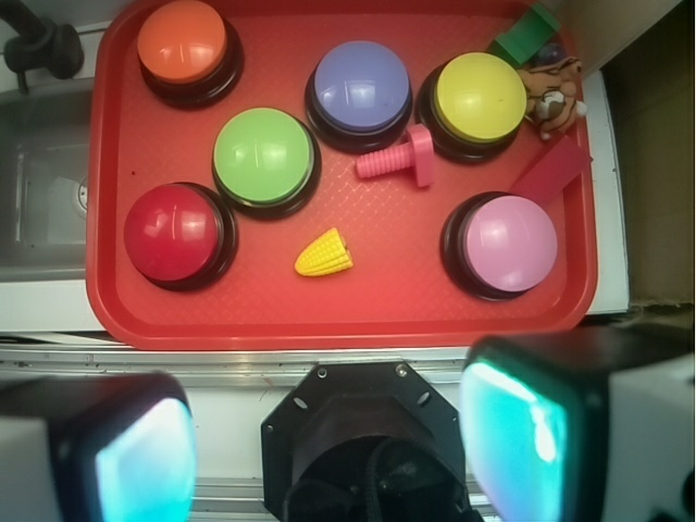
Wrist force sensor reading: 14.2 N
Input: From where this photo was taken, how far away is the small yellow toy corn cob at (324, 256) in centimetres? No need to be exact.
Output: 27
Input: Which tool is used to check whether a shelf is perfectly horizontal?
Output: A spirit level
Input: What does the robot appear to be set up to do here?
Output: Press buttons or pick up toys
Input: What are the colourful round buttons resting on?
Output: A red plastic tray
Input: How far into the scene is the yellow button at (479, 98), counting from the camera in centimetres? No need to be exact.
Output: 26
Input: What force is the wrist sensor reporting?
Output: The wrist sensor is reporting a force of 14.2 N.
Input: Is the red tray at (326, 315) at less than 20 centimeters from the camera? (Y/N)
Output: N
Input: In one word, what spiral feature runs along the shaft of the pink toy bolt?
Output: Thread
